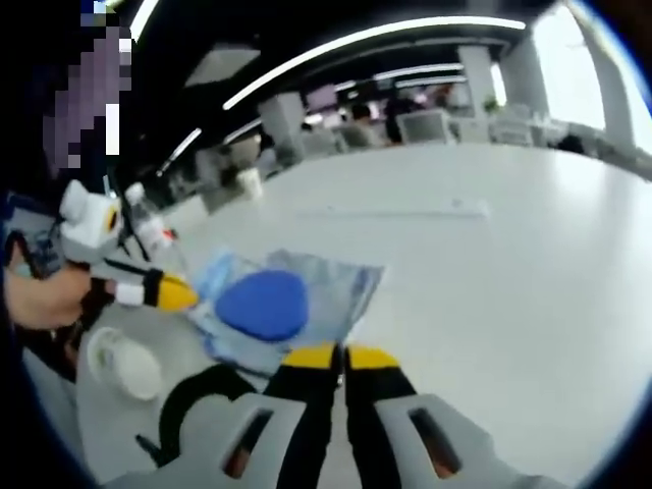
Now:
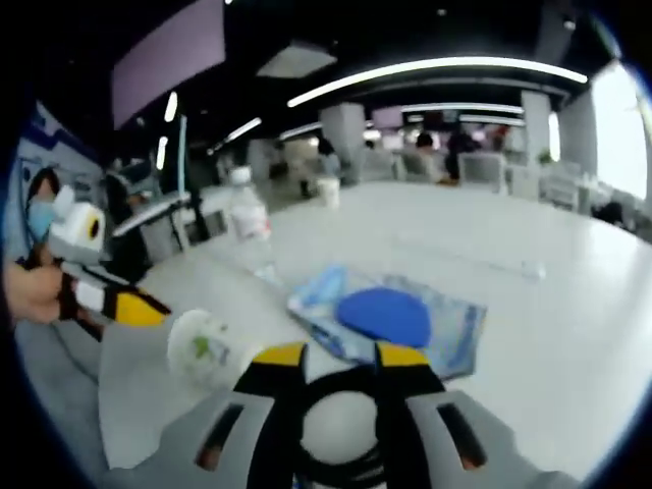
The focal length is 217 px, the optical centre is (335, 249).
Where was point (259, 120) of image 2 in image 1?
[199, 130]
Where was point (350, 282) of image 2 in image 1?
[235, 272]
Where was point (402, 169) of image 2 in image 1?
[345, 145]
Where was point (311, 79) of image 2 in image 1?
[240, 78]
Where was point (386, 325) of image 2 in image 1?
[256, 314]
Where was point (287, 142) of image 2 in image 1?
[233, 145]
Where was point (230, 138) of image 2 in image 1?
[175, 154]
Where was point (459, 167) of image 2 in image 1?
[400, 129]
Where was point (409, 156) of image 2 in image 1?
[348, 130]
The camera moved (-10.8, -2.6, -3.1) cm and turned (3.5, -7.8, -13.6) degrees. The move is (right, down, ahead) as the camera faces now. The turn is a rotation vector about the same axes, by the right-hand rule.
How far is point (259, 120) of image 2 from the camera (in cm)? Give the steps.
Same point in image 1: (199, 130)
Lens distortion: too large to triangulate
Depth by eye ≈ 415.1 cm
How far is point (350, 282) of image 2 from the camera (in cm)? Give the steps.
Same point in image 1: (235, 272)
Lens distortion: too large to triangulate
Depth by eye ≈ 27.8 cm
